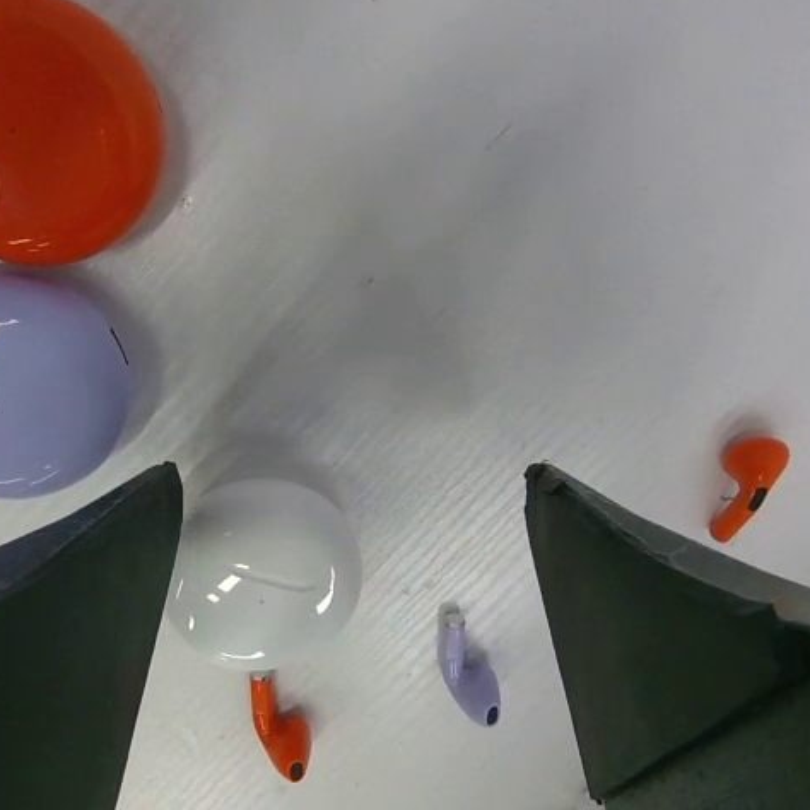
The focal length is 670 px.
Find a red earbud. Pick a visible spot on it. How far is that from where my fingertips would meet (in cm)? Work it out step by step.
Where the fingertips would meet: pixel (352, 477), depth ≈ 14.9 cm
Red earbud: pixel (275, 728), depth ≈ 18.5 cm
Forward = object depth - fingertip depth = 18.5 - 14.9 = 3.6 cm
Right of the fingertips ≈ -2.2 cm
Down from the fingertips ≈ 7.5 cm
Total distance = √(forward² + right² + down²) = √(3.6² + (-2.2)² + 7.5²) = 8.6 cm
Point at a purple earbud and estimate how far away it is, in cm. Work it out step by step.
Position in the image: (465, 675)
Edges: (437, 612), (493, 724)
Size in pixels = √((493 - 437)² + (724 - 612)²) = 125 px
Real size ≈ 3.3 cm
Depth = focal length × real size / size in pixels = 670 × 3.3 / 125 = 17.7 cm
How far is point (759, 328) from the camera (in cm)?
17.1
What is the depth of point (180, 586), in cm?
16.0
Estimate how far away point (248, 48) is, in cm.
13.4
